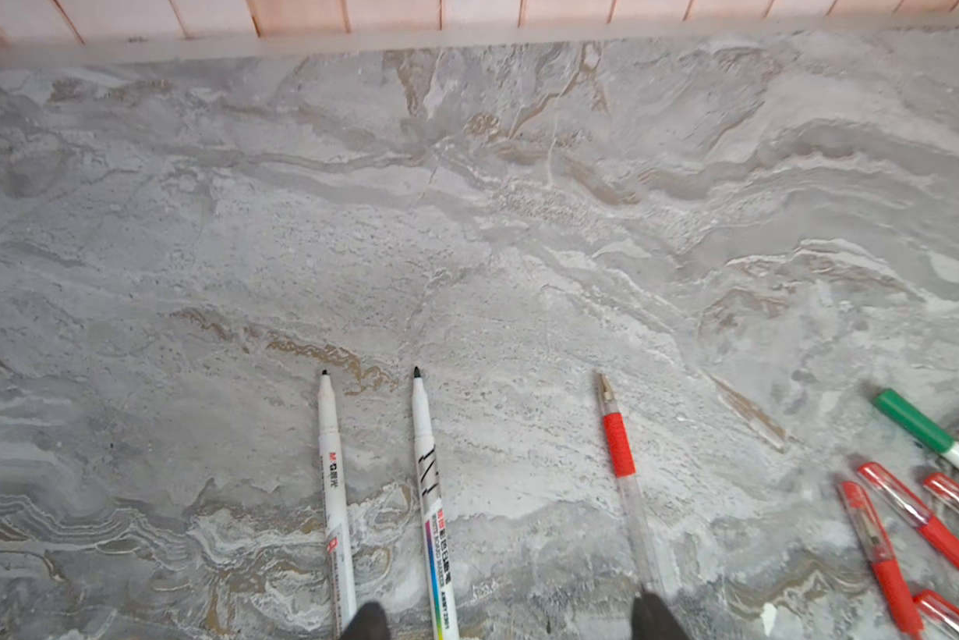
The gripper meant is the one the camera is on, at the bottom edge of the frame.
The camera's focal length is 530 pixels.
- Is the marker @ (437,552) to your left, gripper-wise?
- Yes.
- The green cap @ (894,406): nearer than 40 centimetres to the end effector's fingertips?
- Yes.
- Given the gripper's current pointing direction, how far ahead of the fingertips is the marker @ (437,552)? Answer in centimetres.
- Approx. 10.7 centimetres.
